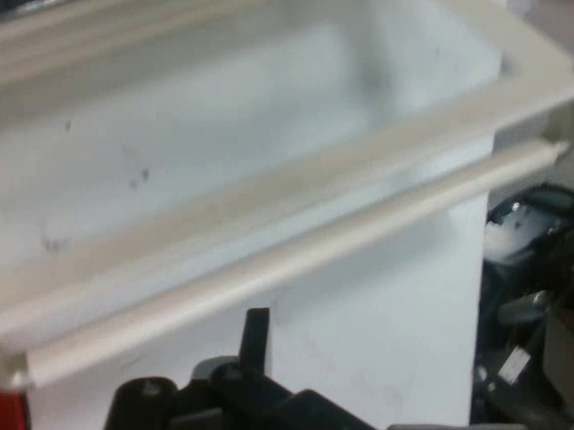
nearer the camera? pixel <5, 318> or pixel <54, 69>
=> pixel <5, 318>
Can you see whether pixel <514, 306> or pixel <84, 289> is farther from the camera?
=> pixel <514, 306>
Which one is closer to the lens, pixel <560, 135> or pixel <492, 321>, in this image?
=> pixel <560, 135>
Work out how far pixel <314, 166> is from the camera's viewpoint. No need to be exact.
=> approximately 34 cm
Report the point-to-point distance between pixel <560, 135> and pixel <492, 321>. No need to be exact.
=> approximately 49 cm
How far is pixel <84, 289> away from pixel <54, 69>? No need to be exact.
=> approximately 25 cm
